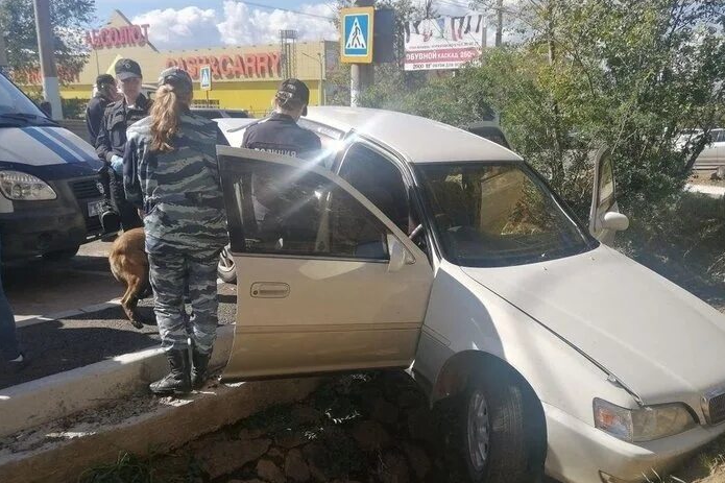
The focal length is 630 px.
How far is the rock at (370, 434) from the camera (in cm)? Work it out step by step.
Edge pixels: (351, 436), (389, 436)
Actual size ≈ 25.0 cm
Apparent size = 389 - 351 = 38 px
Depth = focal length * actual size / apparent size = 630 * 25.0 / 38 = 414.5 cm
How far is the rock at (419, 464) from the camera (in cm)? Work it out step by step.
Edge pixels: (407, 444), (425, 478)
Actual size ≈ 25.9 cm
Apparent size = sqrt((425 - 407)^2 + (478 - 444)^2) = 38 px
Depth = focal length * actual size / apparent size = 630 * 25.9 / 38 = 429.4 cm
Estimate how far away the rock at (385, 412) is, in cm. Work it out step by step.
Edge pixels: (370, 411), (398, 411)
Actual size ≈ 19.1 cm
Apparent size = 398 - 370 = 28 px
Depth = focal length * actual size / apparent size = 630 * 19.1 / 28 = 429.8 cm
